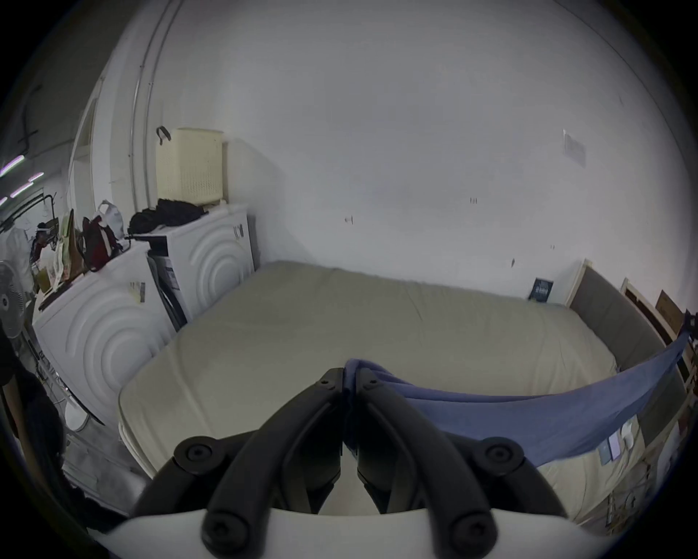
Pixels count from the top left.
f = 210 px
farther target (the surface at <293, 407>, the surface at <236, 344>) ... the surface at <236, 344>
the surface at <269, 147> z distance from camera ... 100.6 centimeters
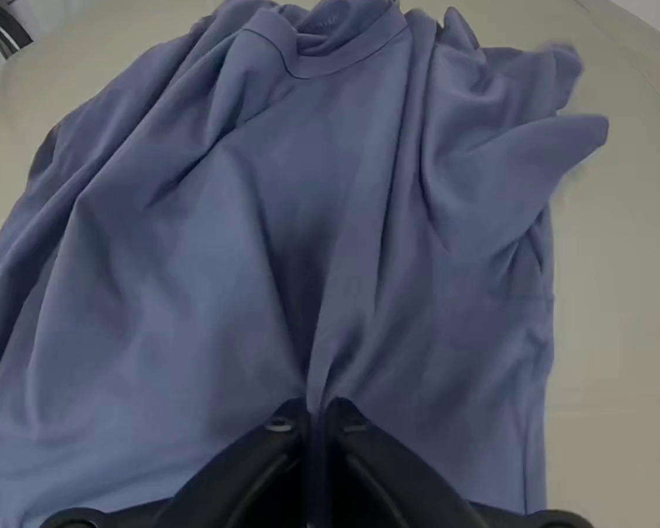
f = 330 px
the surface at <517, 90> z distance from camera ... 16.6 centimeters
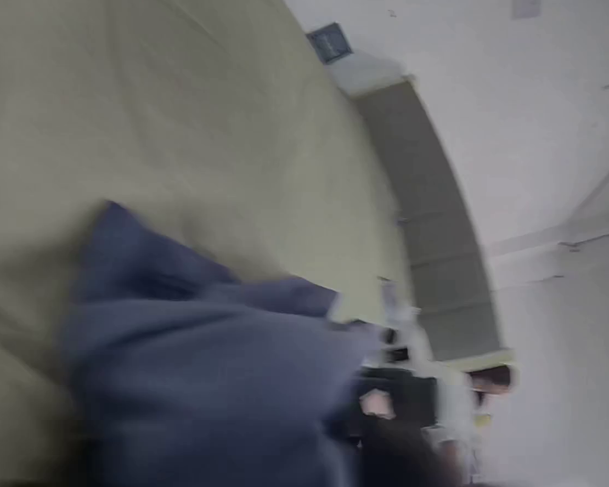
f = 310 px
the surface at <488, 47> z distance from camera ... 110.8 centimeters
